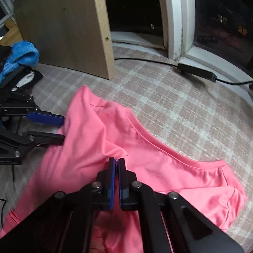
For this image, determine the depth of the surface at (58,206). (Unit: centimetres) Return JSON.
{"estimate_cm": 5.2}

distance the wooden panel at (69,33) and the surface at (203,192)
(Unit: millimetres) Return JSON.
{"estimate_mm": 322}

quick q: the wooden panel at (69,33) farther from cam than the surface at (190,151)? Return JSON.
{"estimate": true}

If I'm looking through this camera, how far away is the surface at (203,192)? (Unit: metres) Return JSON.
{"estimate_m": 0.100}

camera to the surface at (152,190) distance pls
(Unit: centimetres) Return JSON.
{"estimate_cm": 7.4}

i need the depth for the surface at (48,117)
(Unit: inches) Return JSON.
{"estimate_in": 5.9}

